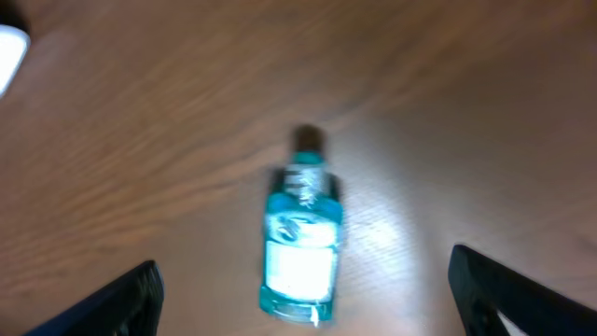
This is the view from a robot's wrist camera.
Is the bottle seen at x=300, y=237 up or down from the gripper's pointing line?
Go down.

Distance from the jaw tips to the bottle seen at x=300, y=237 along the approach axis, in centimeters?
The bottle seen at x=300, y=237: 13.5 centimeters.

